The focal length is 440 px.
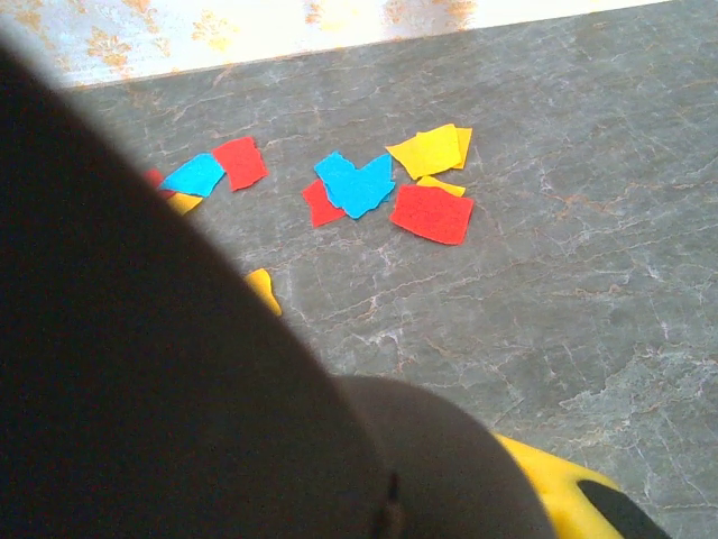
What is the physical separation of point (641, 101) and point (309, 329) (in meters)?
0.352

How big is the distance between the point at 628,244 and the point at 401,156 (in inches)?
7.74

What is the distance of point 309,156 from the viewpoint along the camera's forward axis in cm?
42.2

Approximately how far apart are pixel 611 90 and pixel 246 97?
376 mm

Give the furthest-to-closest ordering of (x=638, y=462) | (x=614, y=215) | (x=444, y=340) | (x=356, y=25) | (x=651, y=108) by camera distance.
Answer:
(x=356, y=25)
(x=651, y=108)
(x=614, y=215)
(x=444, y=340)
(x=638, y=462)

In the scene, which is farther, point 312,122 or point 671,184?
point 312,122

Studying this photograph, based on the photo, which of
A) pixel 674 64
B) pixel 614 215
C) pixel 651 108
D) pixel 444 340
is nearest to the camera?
pixel 444 340

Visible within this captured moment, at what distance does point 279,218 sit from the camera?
384mm

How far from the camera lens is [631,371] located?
10.45 inches

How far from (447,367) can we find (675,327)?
146 mm

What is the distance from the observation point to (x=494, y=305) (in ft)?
1.000

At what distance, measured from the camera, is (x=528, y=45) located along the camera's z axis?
18.05 inches

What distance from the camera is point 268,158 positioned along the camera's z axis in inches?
16.92

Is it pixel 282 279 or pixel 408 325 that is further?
pixel 282 279

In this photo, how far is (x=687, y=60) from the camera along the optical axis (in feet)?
1.332

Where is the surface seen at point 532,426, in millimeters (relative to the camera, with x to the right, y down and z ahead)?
(100, 95, 258)

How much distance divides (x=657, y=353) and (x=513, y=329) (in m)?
0.086

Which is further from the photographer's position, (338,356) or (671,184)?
(671,184)

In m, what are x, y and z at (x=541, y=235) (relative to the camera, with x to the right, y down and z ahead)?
(0.134, -0.023, 0.329)

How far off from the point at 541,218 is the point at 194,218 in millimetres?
300

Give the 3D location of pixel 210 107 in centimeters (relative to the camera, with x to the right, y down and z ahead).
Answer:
(-17.4, -18.0, 49.6)

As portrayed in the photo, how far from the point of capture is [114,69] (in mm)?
560

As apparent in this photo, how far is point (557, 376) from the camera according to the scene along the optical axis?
0.271 metres
